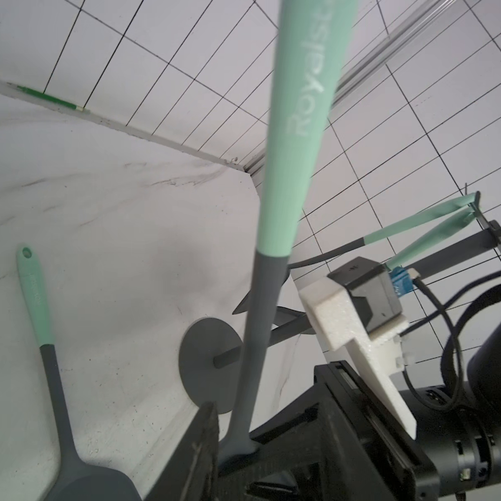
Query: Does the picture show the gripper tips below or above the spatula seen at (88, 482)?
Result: above
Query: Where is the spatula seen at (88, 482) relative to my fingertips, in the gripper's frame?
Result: left: 170 millimetres / down: 219 millimetres / forward: 84 millimetres
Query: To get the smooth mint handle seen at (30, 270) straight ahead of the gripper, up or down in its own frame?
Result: down
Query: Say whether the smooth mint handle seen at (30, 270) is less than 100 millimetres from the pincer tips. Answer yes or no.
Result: no
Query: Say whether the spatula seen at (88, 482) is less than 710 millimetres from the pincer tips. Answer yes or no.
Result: yes
